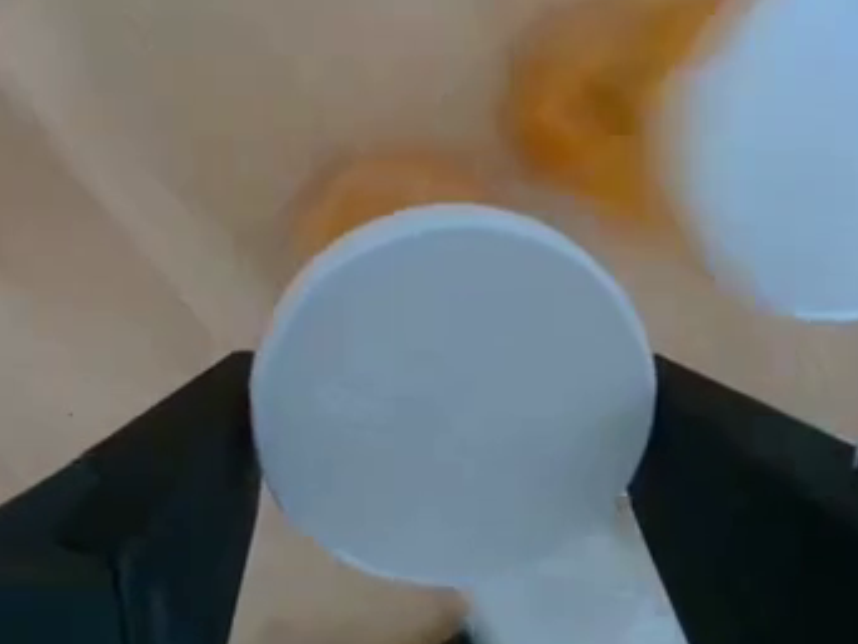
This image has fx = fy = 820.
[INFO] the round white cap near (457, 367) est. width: 45 mm
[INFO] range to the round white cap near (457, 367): 87 mm
